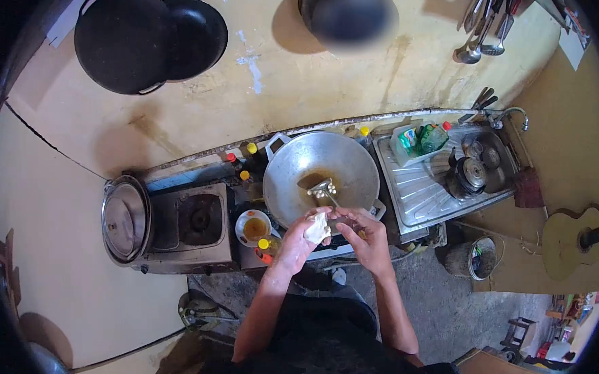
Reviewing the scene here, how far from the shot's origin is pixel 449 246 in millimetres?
1304

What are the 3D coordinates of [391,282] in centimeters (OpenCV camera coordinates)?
(16.8, 17.6, 32.8)

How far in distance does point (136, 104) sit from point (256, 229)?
673mm

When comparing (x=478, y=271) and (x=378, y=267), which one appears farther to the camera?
(x=478, y=271)

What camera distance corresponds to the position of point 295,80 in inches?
21.00

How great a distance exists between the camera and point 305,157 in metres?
0.788

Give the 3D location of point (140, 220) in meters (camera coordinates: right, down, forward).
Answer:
(-0.642, 0.135, 0.654)

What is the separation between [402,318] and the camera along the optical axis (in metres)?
0.314

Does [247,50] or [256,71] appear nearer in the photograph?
[247,50]

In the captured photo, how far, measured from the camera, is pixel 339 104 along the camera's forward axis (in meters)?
0.662

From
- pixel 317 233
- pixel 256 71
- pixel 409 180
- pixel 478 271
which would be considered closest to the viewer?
pixel 317 233

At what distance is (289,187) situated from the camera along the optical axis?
76.0 cm

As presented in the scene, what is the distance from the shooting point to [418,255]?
133.9 cm

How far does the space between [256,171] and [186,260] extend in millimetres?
495

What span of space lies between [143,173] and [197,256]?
455mm

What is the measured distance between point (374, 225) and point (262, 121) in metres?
0.519

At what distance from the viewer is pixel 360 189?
719 mm

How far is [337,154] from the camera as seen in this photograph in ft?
2.495

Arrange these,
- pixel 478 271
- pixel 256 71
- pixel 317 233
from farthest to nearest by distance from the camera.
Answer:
pixel 478 271 → pixel 256 71 → pixel 317 233

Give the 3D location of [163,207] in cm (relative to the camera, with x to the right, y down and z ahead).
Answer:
(-62.1, 9.1, 80.0)

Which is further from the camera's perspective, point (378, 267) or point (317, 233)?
point (317, 233)

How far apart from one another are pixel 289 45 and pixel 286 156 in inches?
16.31

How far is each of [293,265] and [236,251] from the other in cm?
55.4
